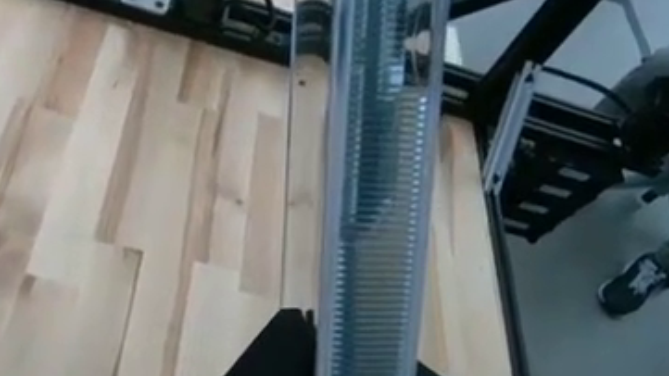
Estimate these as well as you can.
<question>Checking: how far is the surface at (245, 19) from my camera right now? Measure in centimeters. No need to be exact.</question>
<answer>71 cm, roughly.</answer>
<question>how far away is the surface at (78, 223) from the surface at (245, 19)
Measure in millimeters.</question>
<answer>About 330 mm.</answer>
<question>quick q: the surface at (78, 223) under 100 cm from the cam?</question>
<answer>yes</answer>
